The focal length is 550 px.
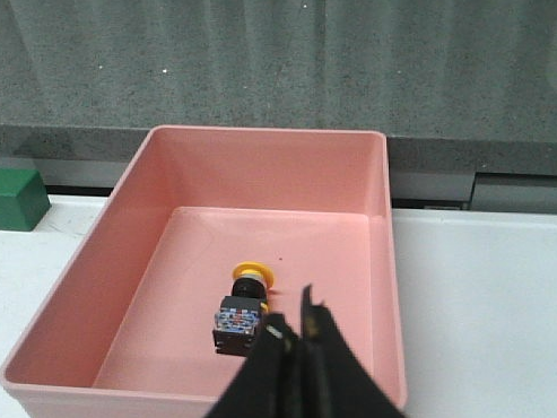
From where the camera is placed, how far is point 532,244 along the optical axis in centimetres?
56.4

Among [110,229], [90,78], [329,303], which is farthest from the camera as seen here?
[90,78]

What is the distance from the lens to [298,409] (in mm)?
101

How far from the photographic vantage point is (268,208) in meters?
0.615

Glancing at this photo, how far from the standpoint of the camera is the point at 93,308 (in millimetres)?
438

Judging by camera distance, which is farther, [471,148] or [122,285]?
[471,148]

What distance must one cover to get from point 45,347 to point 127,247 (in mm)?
139

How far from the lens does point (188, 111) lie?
62.0 cm

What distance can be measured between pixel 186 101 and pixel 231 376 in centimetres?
33.0

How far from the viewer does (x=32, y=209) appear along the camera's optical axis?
607 mm

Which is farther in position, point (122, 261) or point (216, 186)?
point (216, 186)

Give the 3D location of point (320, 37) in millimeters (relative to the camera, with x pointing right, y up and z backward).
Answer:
(60, 246, -798)

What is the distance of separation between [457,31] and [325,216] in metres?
0.394

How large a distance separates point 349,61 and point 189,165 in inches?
10.78

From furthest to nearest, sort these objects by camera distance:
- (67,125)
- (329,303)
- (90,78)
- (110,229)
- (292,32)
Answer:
(292,32) → (90,78) → (67,125) → (329,303) → (110,229)

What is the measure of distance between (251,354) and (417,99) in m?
0.578

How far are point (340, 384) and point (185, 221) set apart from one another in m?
0.533

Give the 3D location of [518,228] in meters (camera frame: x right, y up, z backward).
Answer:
(0.252, -0.021, -0.586)

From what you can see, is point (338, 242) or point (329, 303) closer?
point (329, 303)

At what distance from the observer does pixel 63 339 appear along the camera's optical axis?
1.302ft

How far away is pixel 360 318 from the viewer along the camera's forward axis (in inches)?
19.25

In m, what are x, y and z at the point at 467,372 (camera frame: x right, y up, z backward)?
(0.150, -0.130, -0.445)

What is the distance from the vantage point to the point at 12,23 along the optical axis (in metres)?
0.872
